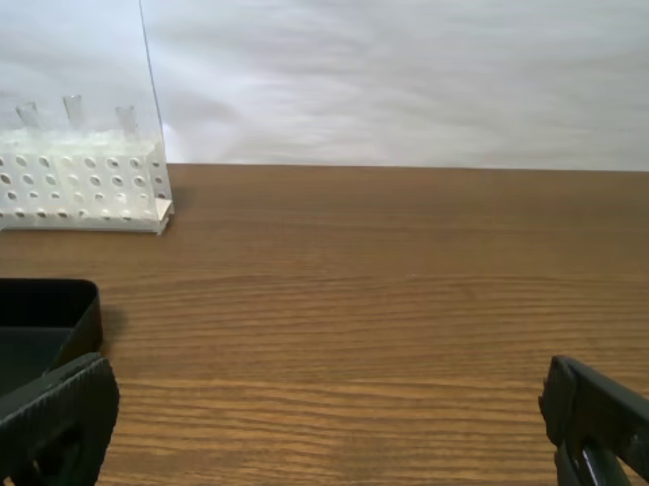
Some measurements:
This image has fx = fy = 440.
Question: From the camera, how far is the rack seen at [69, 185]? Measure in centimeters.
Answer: It's about 44.2 cm away.

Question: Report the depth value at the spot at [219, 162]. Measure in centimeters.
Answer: Somewhere near 62.7 cm.

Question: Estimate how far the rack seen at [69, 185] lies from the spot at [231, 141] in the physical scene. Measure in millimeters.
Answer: Around 226 mm, point to point.

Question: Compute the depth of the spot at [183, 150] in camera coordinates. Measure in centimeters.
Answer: 61.7 cm from the camera.

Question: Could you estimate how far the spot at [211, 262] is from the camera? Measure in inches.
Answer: About 16.9 in.

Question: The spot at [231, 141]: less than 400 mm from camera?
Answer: no

